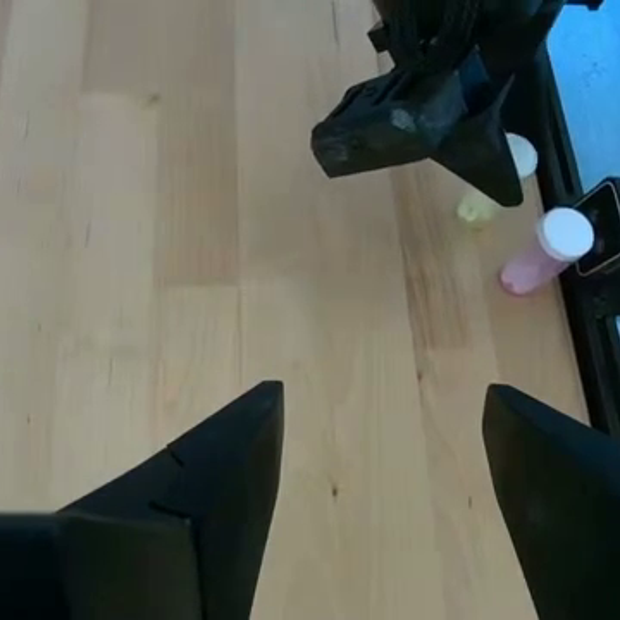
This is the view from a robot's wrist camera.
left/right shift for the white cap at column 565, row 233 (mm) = right by 103
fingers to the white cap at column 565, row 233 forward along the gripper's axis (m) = 0.175
